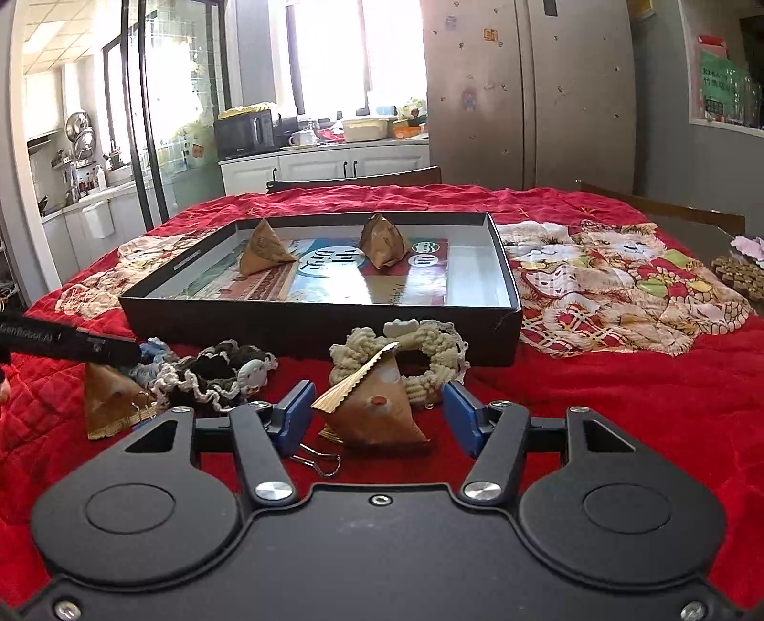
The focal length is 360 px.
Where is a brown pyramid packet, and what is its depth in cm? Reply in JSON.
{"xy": [263, 251], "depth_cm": 34.8}
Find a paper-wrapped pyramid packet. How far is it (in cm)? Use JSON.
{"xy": [367, 408], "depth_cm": 14.8}
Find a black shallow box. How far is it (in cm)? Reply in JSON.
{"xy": [287, 328], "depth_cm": 22.4}
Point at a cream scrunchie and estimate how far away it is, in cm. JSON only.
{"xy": [436, 339], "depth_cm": 19.0}
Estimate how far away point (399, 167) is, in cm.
178.1
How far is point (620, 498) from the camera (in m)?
0.045
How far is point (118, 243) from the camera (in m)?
2.313
